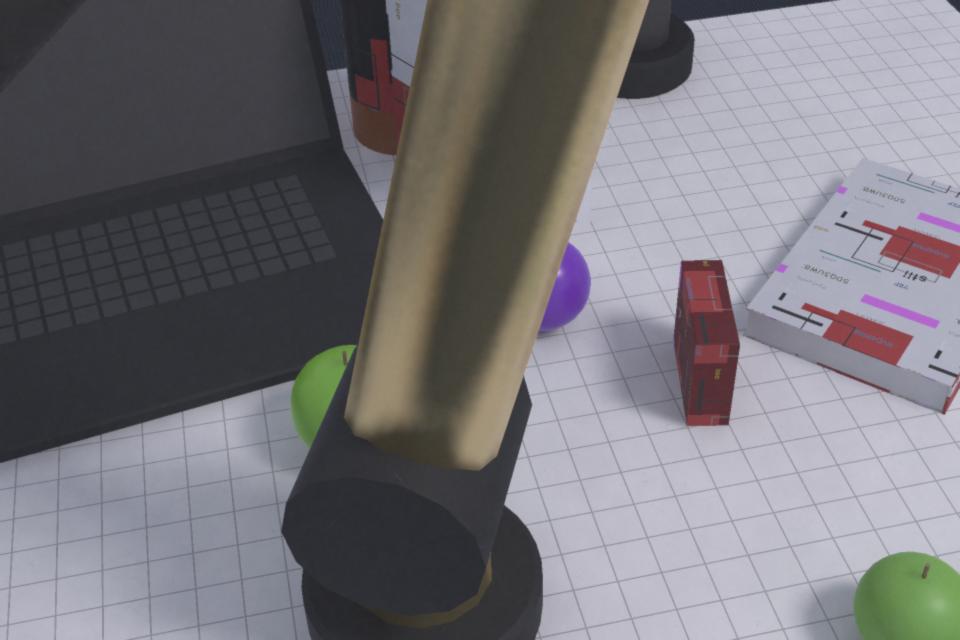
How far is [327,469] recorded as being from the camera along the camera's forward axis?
0.605 meters

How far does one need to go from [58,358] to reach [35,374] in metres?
0.019

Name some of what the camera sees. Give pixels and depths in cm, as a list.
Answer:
- laptop (171,216): 99.9 cm
- box (705,343): 79.2 cm

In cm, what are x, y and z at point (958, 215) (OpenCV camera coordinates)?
(34.6, -7.6, 95.4)

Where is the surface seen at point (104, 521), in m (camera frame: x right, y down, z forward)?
(-0.226, 0.121, 0.794)

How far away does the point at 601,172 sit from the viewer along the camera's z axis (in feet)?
3.440

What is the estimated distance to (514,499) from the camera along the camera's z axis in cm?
79.9

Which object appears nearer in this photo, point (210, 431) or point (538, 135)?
point (538, 135)

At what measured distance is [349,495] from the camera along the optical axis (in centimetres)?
60.2

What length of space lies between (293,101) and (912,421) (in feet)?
1.726

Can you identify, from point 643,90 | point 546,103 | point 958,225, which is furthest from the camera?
point 643,90

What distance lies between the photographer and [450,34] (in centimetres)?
45.8

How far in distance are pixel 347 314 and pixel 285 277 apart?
0.063 metres

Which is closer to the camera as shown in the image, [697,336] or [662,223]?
[697,336]

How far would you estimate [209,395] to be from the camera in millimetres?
859

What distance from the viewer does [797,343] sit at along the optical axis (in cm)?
88.0

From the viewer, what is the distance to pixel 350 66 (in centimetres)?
104.3

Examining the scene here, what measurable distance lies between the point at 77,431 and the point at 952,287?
1.923 feet
